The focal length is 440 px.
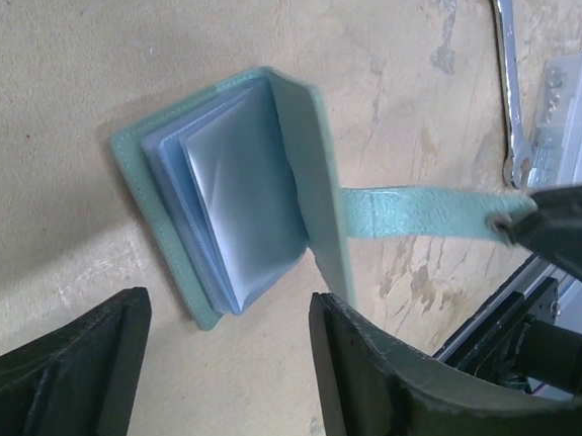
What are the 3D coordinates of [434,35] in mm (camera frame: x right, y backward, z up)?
(98, -311, 125)

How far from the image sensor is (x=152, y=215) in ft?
0.616

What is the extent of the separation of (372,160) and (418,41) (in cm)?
8.6

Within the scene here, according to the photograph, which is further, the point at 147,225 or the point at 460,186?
the point at 460,186

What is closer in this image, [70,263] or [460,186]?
[70,263]

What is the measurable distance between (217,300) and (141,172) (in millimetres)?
73

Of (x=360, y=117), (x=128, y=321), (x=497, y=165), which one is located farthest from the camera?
(x=497, y=165)

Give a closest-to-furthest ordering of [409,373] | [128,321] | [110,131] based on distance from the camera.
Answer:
[409,373]
[128,321]
[110,131]

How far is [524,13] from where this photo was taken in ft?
1.297

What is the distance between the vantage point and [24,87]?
14.7 centimetres

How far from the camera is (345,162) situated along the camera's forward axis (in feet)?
0.892

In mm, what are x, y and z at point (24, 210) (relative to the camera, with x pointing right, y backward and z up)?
(-99, -154, 3)

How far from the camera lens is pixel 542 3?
413 millimetres

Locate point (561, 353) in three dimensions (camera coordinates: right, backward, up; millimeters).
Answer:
(272, -462, -138)

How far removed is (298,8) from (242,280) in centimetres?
14.1

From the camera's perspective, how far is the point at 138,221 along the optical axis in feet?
0.609

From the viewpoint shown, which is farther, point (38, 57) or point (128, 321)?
point (38, 57)

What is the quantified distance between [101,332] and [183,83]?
0.412 feet

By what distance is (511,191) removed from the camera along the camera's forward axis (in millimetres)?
446

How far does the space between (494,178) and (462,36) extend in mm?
140

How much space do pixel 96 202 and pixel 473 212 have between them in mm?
143

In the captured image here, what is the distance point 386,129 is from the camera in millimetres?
293

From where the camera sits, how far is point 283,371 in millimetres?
269
